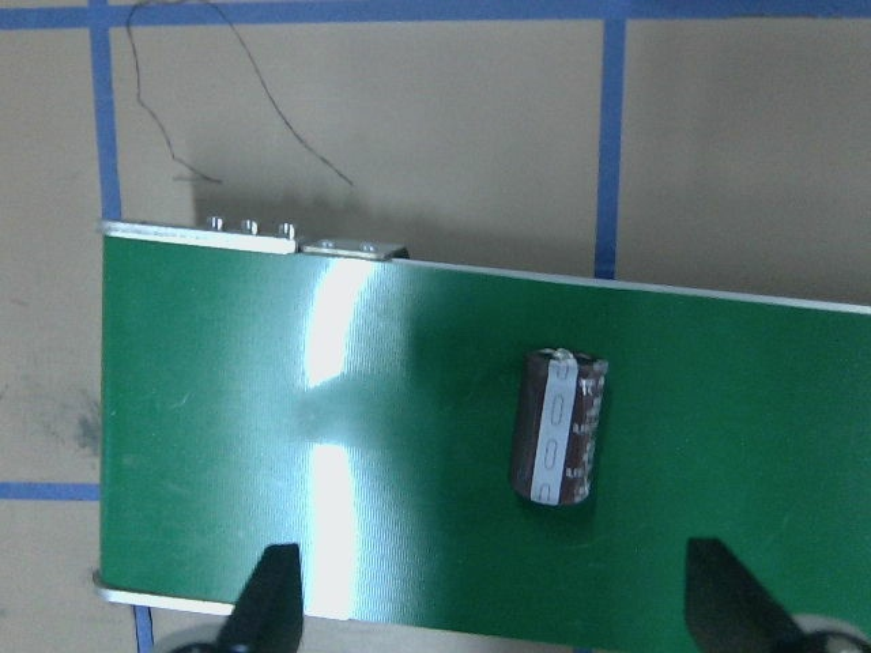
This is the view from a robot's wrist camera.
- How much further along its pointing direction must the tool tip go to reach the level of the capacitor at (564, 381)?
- 7.0 cm
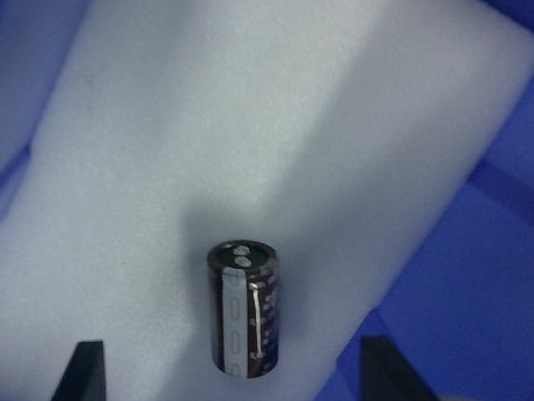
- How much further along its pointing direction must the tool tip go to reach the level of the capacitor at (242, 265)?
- 7.0 cm
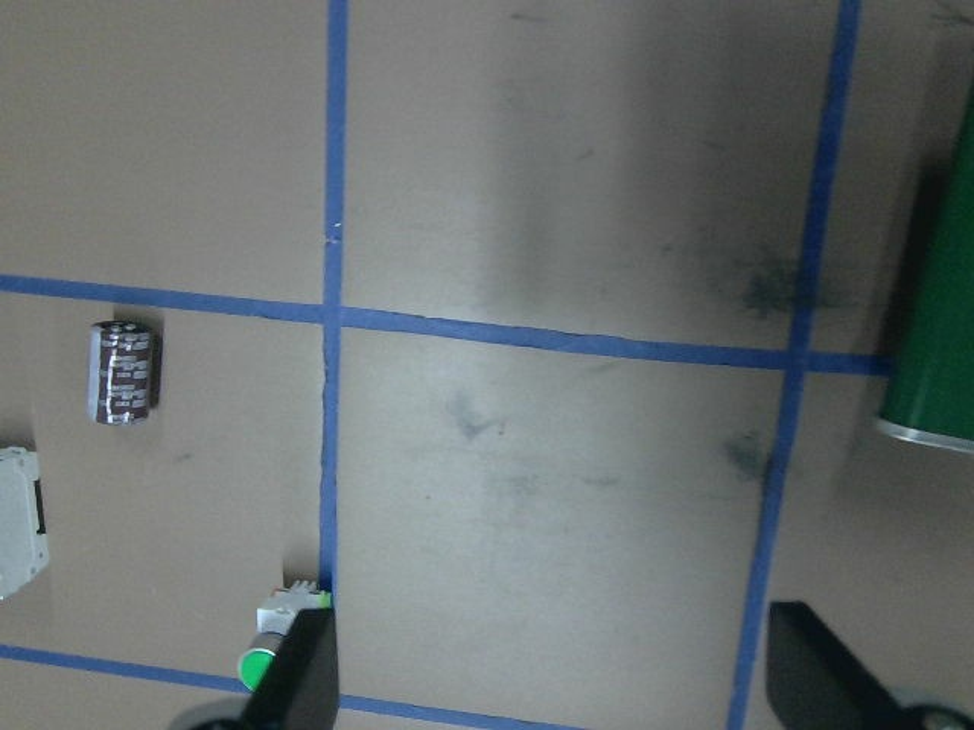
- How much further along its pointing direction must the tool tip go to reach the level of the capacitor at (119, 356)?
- 21.2 cm
